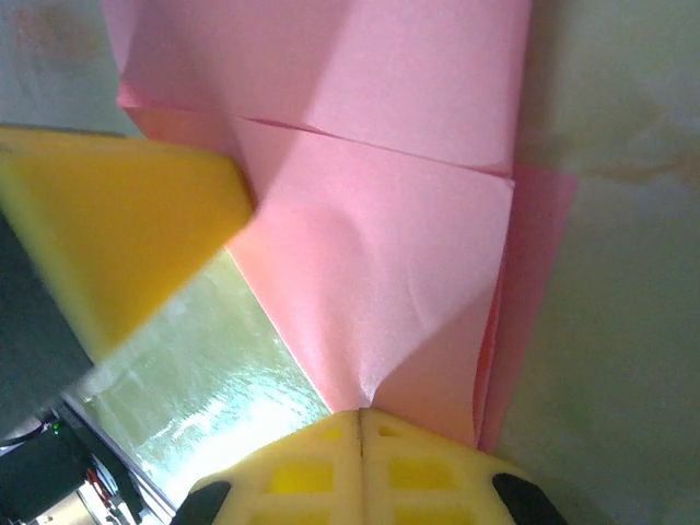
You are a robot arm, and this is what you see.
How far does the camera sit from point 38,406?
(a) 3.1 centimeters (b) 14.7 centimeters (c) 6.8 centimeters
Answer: c
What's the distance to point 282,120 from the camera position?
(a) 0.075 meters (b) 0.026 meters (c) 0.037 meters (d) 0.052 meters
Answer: a
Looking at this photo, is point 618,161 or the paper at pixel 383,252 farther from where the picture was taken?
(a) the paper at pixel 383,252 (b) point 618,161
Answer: a
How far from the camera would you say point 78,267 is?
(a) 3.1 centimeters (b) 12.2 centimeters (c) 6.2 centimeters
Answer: c
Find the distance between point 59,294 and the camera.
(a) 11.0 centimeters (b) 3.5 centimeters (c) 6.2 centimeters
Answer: c
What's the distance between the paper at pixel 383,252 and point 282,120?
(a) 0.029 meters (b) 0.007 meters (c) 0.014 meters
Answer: a
